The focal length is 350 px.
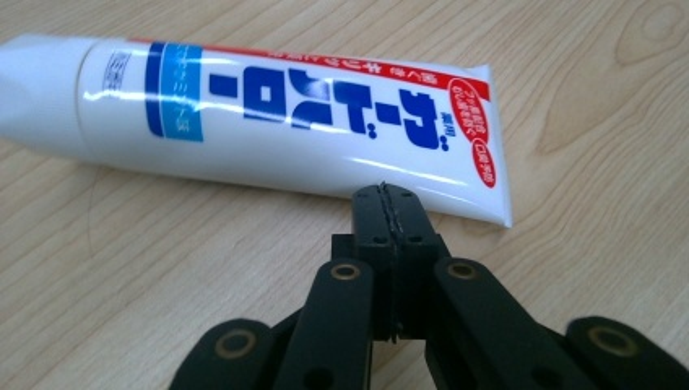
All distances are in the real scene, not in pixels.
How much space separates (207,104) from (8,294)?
9.0 cm

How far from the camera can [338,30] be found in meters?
0.148

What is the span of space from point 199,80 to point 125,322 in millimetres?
79

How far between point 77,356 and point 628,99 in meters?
0.216

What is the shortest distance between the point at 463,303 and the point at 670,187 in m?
0.121

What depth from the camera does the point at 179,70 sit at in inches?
4.01

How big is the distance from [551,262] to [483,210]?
0.105 ft

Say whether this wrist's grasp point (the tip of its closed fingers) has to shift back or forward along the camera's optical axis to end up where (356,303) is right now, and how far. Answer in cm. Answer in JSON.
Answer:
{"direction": "back", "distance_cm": 5.1}

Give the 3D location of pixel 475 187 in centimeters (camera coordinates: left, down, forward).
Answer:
(-4.2, -0.2, 11.3)

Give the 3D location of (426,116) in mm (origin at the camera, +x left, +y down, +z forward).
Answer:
(-27, -26, 116)

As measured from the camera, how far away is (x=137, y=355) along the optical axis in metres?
0.108

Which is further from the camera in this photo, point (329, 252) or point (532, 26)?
point (532, 26)

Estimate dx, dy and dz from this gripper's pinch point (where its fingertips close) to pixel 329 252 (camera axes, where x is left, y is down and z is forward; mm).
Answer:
(15, 12, 5)

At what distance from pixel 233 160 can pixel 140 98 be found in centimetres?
3.0

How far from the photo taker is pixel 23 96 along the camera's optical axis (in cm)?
9.7

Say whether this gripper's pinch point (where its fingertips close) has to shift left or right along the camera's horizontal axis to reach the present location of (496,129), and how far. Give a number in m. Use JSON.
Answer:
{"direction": "right", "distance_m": 0.043}

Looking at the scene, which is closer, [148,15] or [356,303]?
[356,303]

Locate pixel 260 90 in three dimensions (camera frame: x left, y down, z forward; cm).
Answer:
(2.5, -3.2, 10.6)

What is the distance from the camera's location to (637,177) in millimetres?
130

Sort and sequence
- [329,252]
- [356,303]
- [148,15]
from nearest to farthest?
[356,303]
[329,252]
[148,15]

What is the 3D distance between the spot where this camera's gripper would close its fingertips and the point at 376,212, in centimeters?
2.9

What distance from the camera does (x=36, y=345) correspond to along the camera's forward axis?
0.109m

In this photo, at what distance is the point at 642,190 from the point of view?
0.128 metres

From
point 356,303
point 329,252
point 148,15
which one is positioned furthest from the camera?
point 148,15

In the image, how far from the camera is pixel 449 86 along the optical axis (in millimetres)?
121

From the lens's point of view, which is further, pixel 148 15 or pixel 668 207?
pixel 148 15

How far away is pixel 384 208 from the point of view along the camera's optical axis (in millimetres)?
88
